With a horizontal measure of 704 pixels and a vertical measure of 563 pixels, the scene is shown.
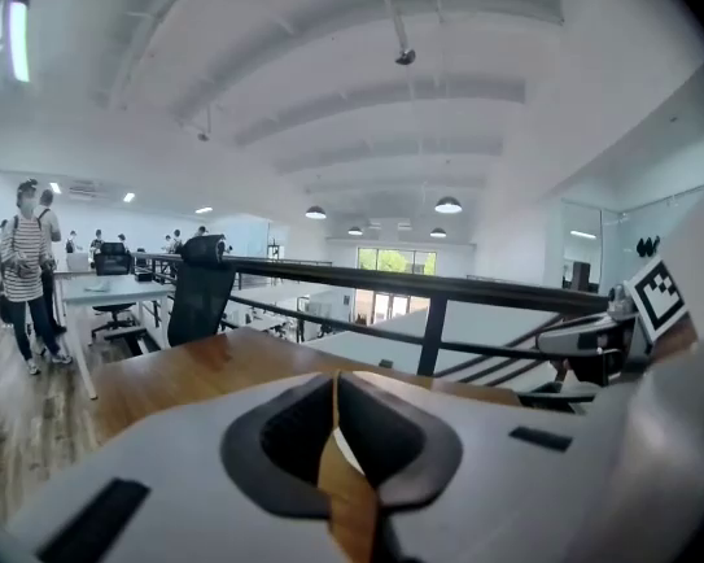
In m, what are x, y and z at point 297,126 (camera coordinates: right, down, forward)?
(-0.946, -2.868, 2.943)

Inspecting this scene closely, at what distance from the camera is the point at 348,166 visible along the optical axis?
4262mm

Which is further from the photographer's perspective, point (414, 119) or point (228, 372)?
point (414, 119)

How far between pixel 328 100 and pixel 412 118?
1445 millimetres

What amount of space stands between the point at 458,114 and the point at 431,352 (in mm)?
3794

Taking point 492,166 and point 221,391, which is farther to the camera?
point 492,166

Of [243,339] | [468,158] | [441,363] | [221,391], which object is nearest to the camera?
[221,391]

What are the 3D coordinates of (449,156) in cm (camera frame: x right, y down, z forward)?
(206.5, -257.7, 348.0)

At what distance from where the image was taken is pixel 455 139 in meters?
3.127

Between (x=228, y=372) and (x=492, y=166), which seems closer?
(x=228, y=372)

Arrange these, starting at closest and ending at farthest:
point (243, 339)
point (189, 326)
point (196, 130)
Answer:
1. point (243, 339)
2. point (189, 326)
3. point (196, 130)

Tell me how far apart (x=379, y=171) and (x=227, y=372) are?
506.3cm

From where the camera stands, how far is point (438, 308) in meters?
0.641

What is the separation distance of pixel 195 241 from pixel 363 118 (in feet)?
11.422

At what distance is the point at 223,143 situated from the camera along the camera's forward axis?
3.071 meters

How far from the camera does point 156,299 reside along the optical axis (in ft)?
3.298

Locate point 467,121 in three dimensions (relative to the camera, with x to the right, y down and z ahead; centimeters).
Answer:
(203.9, -271.4, 255.9)

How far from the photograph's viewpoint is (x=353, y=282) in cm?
71.8

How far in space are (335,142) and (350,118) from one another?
81.4cm

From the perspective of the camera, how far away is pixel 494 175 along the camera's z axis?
12.074 feet

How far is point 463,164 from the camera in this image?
3.660 metres

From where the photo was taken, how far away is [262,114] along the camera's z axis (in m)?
2.639

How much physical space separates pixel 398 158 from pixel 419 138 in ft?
2.169
